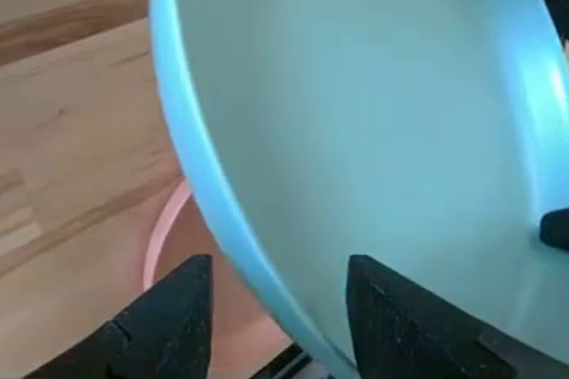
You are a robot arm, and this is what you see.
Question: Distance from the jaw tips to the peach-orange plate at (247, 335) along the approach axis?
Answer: 10.1in

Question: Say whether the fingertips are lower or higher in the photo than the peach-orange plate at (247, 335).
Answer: higher

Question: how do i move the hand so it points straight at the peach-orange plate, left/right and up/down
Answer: 0.2in left, then 7.7in down

